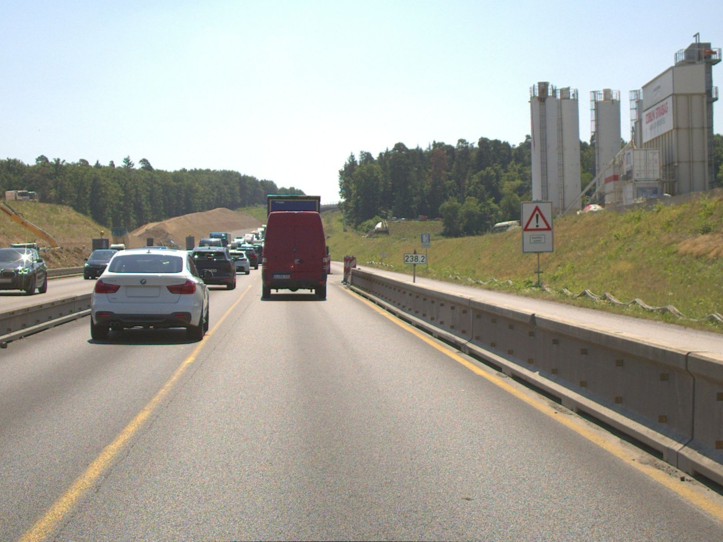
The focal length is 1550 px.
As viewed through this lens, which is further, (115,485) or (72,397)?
(72,397)

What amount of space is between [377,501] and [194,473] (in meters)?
1.67

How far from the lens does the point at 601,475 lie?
10.4 metres

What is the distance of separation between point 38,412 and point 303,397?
2964 mm

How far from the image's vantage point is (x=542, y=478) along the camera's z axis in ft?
34.2

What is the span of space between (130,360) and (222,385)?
4009mm

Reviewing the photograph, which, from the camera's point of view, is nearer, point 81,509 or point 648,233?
point 81,509

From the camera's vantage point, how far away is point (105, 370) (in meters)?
19.0

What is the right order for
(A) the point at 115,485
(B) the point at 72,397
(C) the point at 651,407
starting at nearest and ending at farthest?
(A) the point at 115,485 → (C) the point at 651,407 → (B) the point at 72,397

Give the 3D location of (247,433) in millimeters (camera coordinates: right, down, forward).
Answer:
(-941, 1327, 12738)

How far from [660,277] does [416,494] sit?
1783 inches

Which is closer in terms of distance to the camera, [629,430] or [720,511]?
[720,511]

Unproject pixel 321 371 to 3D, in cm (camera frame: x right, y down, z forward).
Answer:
(-49, 123, 1910)

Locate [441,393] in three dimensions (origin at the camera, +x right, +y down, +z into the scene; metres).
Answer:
(0.85, 1.29, 16.48)

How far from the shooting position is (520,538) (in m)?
8.18

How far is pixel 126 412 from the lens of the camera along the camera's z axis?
14.2 metres

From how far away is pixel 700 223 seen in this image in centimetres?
5973

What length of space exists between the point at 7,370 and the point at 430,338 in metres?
8.99

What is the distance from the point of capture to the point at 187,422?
44.3 feet

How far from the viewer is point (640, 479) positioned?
33.9ft

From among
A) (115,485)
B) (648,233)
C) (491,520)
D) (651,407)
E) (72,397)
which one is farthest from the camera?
(648,233)

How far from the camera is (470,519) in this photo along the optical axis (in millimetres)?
8764

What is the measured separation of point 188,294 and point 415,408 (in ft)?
32.2
